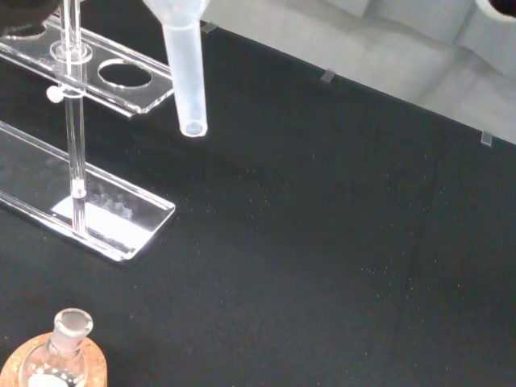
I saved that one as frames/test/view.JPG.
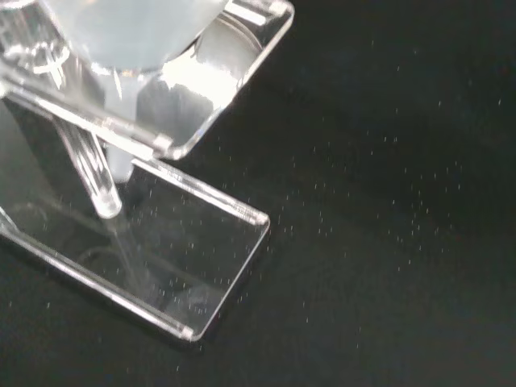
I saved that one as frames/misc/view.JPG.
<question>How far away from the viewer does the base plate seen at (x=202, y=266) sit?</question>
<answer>It's roughly 32.3 centimetres from the lens.</answer>
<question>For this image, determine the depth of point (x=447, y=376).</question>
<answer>29.8 centimetres, roughly.</answer>
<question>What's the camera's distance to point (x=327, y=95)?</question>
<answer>40.9 centimetres or so.</answer>
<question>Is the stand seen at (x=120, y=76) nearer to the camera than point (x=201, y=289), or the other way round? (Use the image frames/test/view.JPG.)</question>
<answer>Should be the stand seen at (x=120, y=76).</answer>
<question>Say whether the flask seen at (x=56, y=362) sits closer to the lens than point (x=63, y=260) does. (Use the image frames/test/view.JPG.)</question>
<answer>yes</answer>
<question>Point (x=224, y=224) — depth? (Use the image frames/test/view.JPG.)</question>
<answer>Looks like 58.3 centimetres.</answer>
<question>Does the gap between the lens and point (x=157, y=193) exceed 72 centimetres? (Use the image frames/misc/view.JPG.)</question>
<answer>no</answer>
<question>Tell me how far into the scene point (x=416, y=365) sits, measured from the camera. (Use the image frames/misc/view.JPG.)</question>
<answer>The camera is 30.0 centimetres from point (x=416, y=365).</answer>
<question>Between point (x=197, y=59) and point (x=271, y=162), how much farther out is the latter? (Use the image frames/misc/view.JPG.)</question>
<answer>20.5 centimetres behind.</answer>
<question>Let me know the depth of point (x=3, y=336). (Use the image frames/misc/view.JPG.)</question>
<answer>Somewhere near 29.5 centimetres.</answer>
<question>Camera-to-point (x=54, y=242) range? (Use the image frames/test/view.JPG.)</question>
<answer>Point (x=54, y=242) sits about 51.6 centimetres away.</answer>
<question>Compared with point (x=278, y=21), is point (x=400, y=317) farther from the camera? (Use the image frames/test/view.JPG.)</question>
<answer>no</answer>
